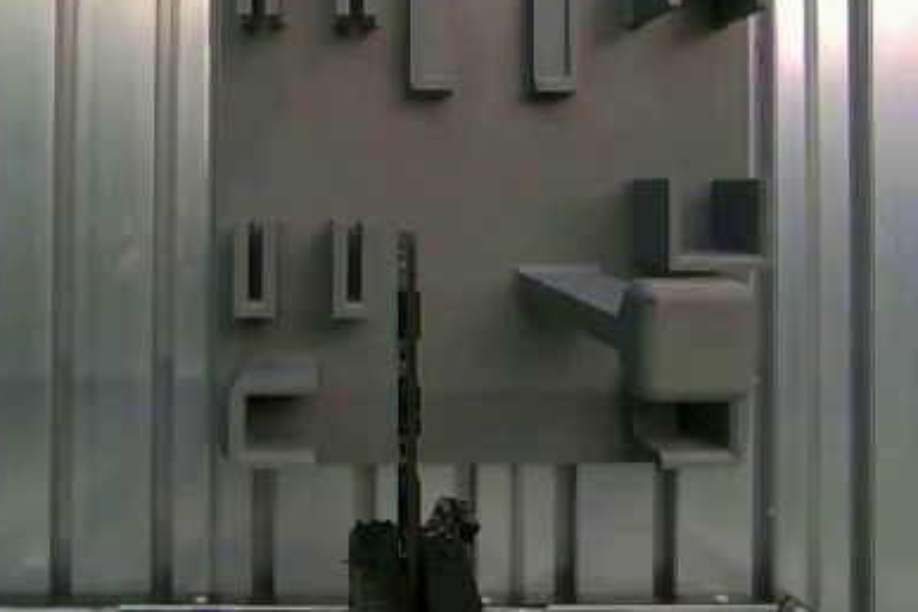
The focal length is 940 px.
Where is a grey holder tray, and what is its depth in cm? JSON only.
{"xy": [504, 81], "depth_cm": 36.4}
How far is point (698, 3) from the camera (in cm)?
36.9
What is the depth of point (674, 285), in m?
0.228
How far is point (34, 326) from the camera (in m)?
0.365
